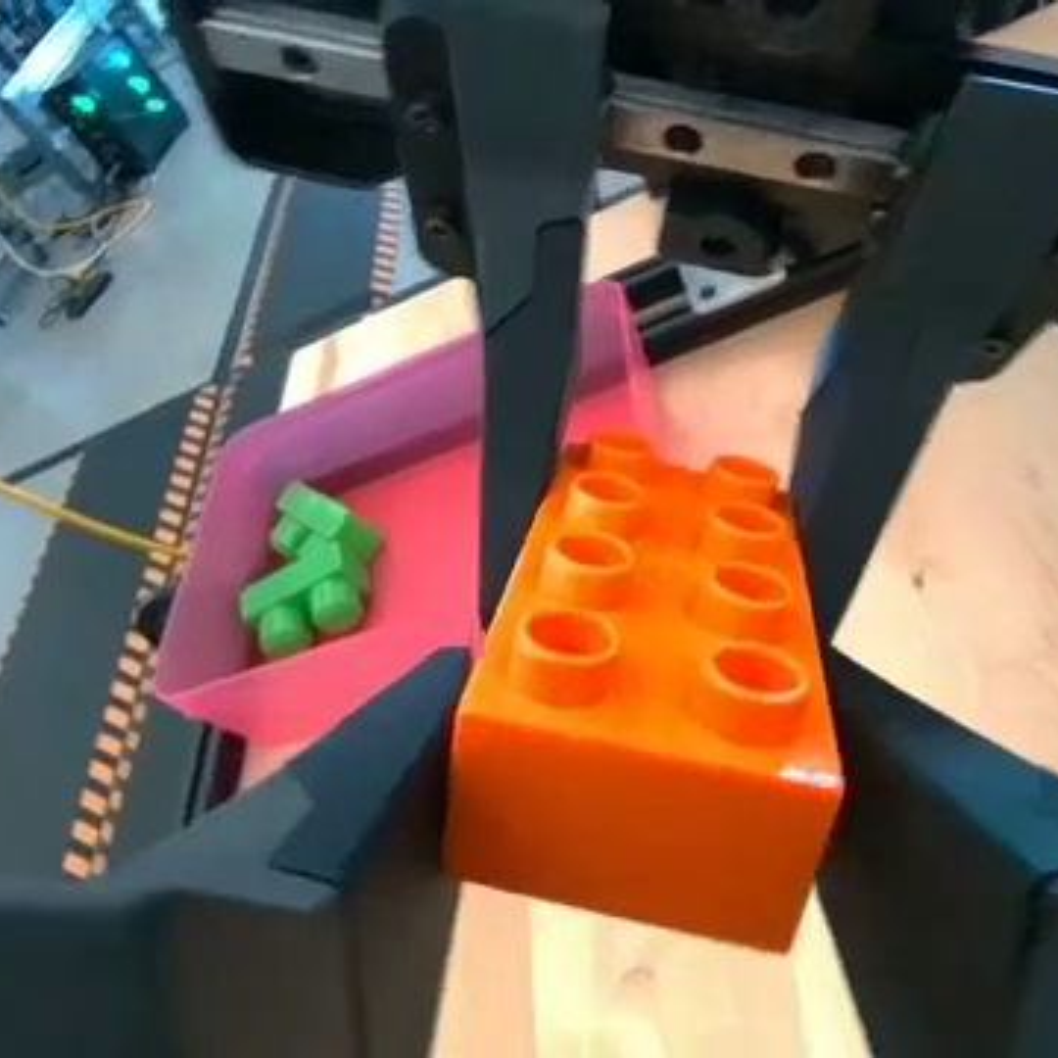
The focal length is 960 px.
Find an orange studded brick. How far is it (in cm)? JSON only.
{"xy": [645, 797], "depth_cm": 7.8}
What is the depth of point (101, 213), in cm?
409.3
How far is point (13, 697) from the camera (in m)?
2.175
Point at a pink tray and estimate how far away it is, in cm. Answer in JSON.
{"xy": [377, 442], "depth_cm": 55.2}
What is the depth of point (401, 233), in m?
2.701
